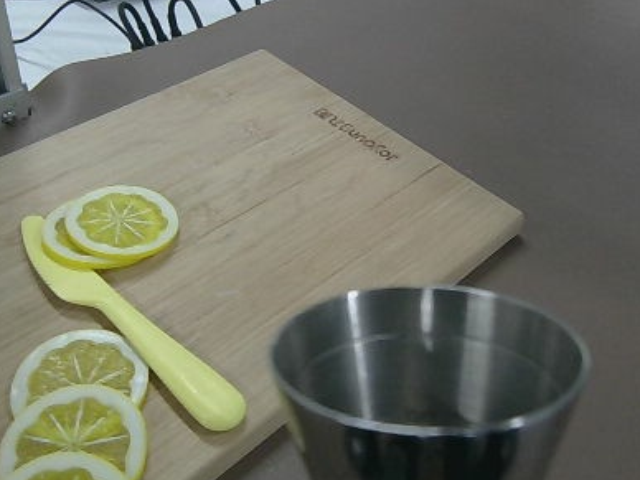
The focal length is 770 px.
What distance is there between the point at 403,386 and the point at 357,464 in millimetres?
40

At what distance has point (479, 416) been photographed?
159mm

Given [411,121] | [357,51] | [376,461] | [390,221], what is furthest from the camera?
[357,51]

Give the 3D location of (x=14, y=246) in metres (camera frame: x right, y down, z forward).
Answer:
(-0.158, 0.003, 0.406)

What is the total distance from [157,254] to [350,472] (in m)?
0.293

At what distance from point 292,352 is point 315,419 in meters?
0.035

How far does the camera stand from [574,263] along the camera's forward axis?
0.450m

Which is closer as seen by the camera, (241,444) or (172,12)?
(241,444)

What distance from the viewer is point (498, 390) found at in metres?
0.159

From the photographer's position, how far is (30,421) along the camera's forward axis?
326mm

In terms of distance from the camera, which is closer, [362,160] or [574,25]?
[362,160]

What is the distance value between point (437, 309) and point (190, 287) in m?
0.243

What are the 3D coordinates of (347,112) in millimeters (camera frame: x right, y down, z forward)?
(18, -85, 512)

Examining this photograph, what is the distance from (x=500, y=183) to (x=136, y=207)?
0.761 ft

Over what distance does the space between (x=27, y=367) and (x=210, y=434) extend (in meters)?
0.088

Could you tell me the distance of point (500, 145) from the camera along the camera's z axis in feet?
1.730

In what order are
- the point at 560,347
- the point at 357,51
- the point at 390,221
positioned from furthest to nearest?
the point at 357,51, the point at 390,221, the point at 560,347

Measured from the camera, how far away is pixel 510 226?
0.446m

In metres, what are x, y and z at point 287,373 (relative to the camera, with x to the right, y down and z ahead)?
(-0.007, 0.027, 0.160)

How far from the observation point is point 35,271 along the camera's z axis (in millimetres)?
394

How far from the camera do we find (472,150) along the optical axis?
1.708 feet

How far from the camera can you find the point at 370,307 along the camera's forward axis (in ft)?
0.568

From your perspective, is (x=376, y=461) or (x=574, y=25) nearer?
(x=376, y=461)
